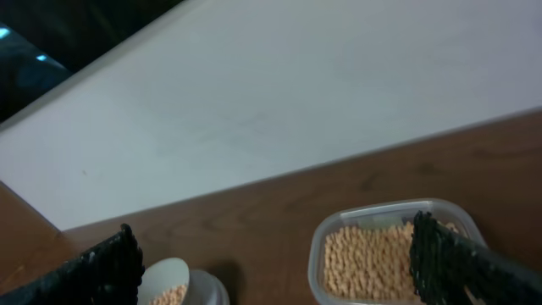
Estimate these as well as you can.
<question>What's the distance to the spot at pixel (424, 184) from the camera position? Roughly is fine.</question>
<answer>It's about 40 centimeters away.</answer>
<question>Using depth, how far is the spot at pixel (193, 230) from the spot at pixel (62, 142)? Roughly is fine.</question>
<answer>approx 44 centimeters</answer>
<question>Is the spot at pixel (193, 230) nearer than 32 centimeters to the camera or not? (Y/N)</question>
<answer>N</answer>
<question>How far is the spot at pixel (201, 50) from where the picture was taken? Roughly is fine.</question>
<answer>It's 49 centimeters away.</answer>
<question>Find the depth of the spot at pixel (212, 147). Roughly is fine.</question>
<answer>The camera is 60 centimeters from the spot at pixel (212, 147).</answer>
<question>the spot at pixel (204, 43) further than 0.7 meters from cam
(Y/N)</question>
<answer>N</answer>
